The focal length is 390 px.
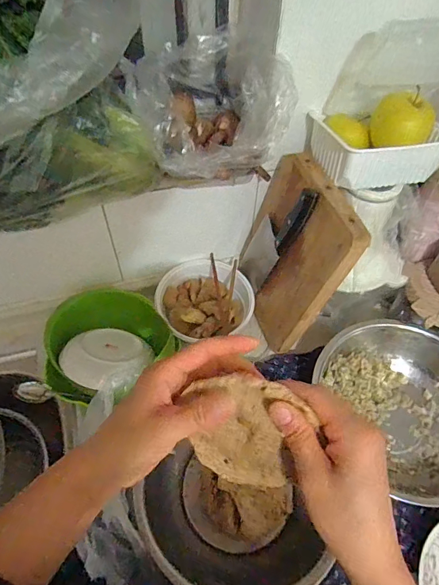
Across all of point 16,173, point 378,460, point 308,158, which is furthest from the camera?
point 308,158

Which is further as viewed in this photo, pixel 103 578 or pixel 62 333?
pixel 62 333

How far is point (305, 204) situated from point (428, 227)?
239mm

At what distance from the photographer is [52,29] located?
1.124 ft

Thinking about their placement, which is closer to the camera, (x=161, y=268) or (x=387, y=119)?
(x=387, y=119)

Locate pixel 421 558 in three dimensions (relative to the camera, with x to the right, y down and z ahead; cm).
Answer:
(26.3, 34.7, 51.1)

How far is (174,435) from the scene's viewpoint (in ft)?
0.828

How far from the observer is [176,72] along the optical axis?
1.866 ft

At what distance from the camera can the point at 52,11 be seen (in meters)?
0.342

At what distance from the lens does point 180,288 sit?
74.1 centimetres

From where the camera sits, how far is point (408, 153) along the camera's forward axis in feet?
1.678

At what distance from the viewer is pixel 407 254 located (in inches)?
26.12

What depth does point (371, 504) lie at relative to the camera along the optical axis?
0.228 meters

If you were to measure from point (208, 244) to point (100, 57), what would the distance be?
1.410 feet

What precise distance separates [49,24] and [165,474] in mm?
563

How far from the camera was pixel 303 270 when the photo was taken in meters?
0.578

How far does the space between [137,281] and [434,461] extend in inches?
22.76

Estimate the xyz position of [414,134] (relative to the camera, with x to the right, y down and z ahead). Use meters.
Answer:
(0.249, -0.203, 0.503)

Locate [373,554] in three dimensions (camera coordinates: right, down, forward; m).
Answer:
(0.087, 0.147, 0.220)

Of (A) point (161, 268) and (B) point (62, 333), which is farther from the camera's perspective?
(A) point (161, 268)

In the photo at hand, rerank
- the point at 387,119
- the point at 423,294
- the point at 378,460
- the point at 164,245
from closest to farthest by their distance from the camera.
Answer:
the point at 378,460 → the point at 387,119 → the point at 423,294 → the point at 164,245

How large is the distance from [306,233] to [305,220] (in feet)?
0.059

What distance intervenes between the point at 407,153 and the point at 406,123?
0.037 meters
